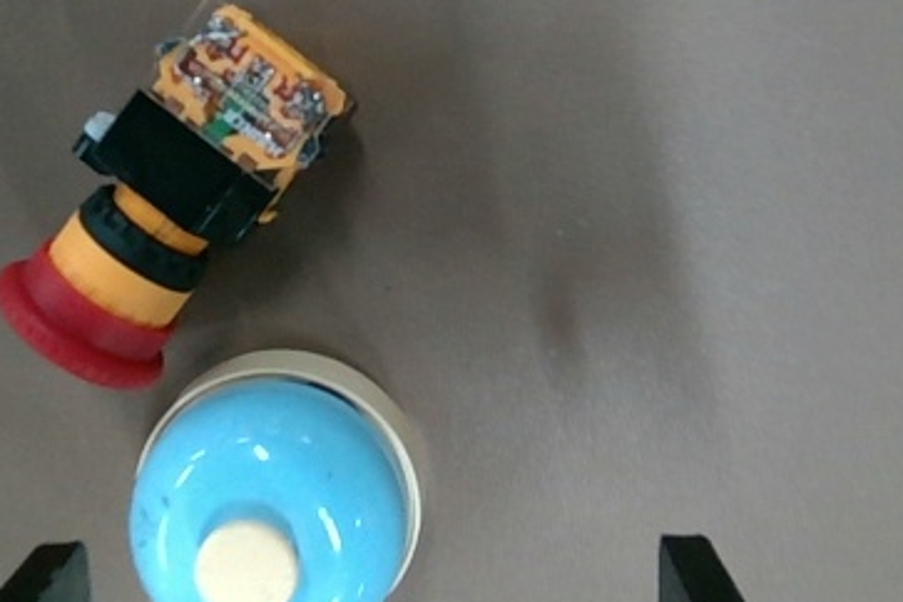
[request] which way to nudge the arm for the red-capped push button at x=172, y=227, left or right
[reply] left
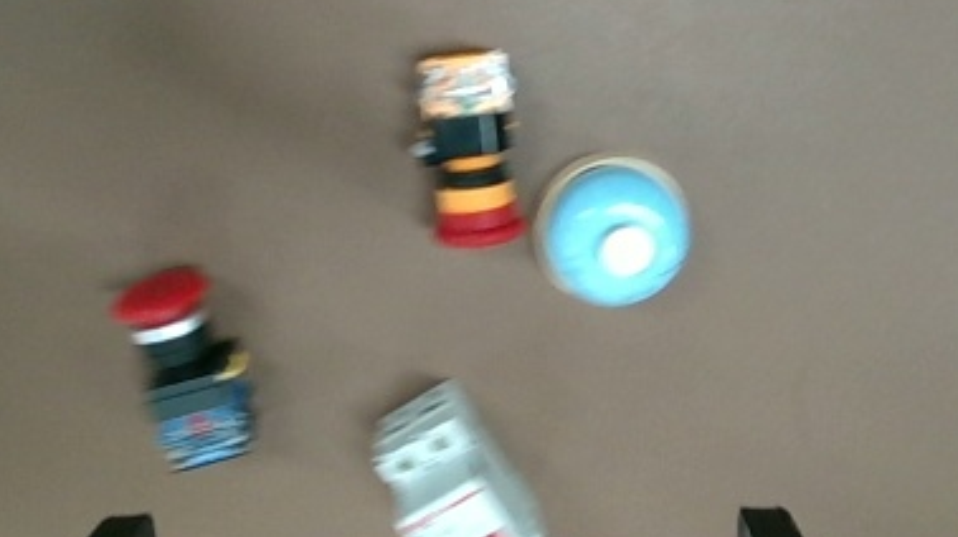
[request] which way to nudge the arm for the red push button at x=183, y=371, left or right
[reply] left
